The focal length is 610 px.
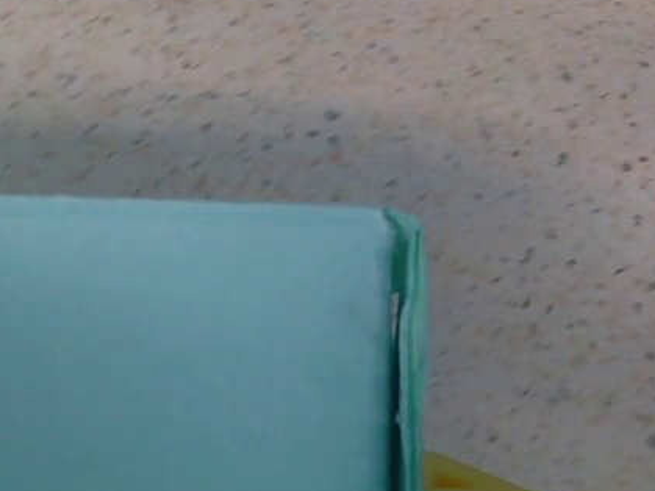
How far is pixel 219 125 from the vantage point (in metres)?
0.190

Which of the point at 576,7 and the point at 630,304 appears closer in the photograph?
the point at 630,304

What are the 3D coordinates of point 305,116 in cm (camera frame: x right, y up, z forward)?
(-0.6, 4.0, 19.1)

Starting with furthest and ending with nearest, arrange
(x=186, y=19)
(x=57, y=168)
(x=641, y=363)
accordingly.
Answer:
(x=186, y=19)
(x=57, y=168)
(x=641, y=363)

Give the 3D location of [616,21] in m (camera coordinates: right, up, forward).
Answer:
(0.100, 0.077, 0.204)

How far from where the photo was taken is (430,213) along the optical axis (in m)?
0.177

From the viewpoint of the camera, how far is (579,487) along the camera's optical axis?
147 mm

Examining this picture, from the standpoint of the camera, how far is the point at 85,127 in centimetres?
19.0

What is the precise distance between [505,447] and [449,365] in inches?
0.99

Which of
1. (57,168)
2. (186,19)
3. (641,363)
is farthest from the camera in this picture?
(186,19)

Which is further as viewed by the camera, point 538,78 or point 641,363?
point 538,78

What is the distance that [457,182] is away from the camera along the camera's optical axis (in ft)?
0.593

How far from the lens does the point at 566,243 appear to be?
0.567ft

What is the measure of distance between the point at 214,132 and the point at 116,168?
0.100ft

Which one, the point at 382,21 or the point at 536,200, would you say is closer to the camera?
the point at 536,200

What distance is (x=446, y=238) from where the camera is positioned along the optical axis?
0.174 m

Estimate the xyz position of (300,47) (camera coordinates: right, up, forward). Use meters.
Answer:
(-0.008, 0.064, 0.201)

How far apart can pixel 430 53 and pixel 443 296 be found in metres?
0.083

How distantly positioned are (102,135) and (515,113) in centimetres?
12.7

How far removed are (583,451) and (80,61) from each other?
18.7 centimetres

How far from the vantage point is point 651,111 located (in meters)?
0.190

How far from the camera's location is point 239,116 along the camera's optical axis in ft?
0.627

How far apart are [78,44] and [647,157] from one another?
18.3 centimetres
